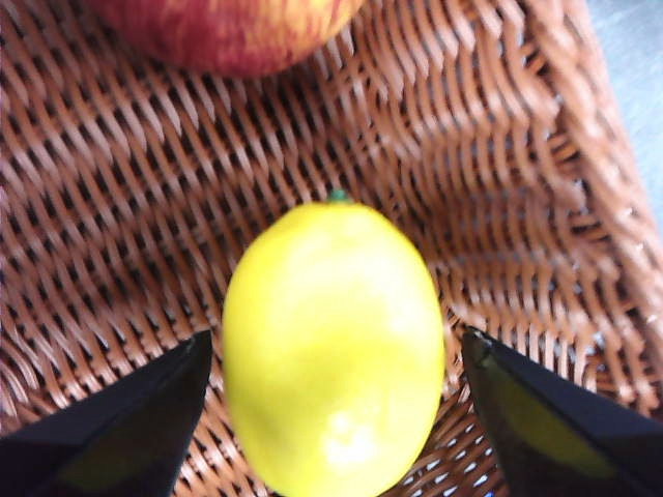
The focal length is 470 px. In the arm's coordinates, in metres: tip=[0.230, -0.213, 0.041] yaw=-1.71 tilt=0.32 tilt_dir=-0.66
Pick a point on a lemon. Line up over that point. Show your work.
Lemon: pixel (335, 349)
Spot straight below the gripper: (339, 344)
Gap right in the picture ≈ -0.005 m
Gap up in the picture ≈ 0.005 m
Picture right, in the arm's axes = (cos(yaw), sin(yaw)) = (cos(-1.71), sin(-1.71)) = (-0.139, -0.990)
Picture up, in the arm's axes = (-sin(yaw), cos(yaw)) = (0.990, -0.139)
Move = gap right × picture right + gap up × picture up = -0.005 × (-0.139, -0.990) + 0.005 × (0.990, -0.139) = (0.006, 0.004) m
Goal = tip + move = (0.230, -0.213) + (0.006, 0.004) = (0.236, -0.209) m
Length of the move = √(0.006² + 0.004²) = 0.007 m
Lined up already (within 0.02 m)? 0.007 < 0.02, so yes
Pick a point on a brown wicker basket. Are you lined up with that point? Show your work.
Brown wicker basket: pixel (461, 116)
Spot straight below the gripper: (339, 344)
Gap right in the picture ≈ 0.035 m
Gap up in the picture ≈ 0.063 m
Picture right, in the arm's axes = (cos(yaw), sin(yaw)) = (cos(-1.71), sin(-1.71)) = (-0.139, -0.990)
Picture up, in the arm's axes = (-sin(yaw), cos(yaw)) = (0.990, -0.139)
Move = gap right × picture right + gap up × picture up = 0.035 × (-0.139, -0.990) + 0.063 × (0.990, -0.139) = (0.058, -0.043) m
Goal = tip + move = (0.230, -0.213) + (0.058, -0.043) = (0.288, -0.256) m
Length of the move = √(0.058² + (-0.043)²) = 0.072 m
Lined up (within 0.02 m)? 0.072 ≥ 0.02, so no
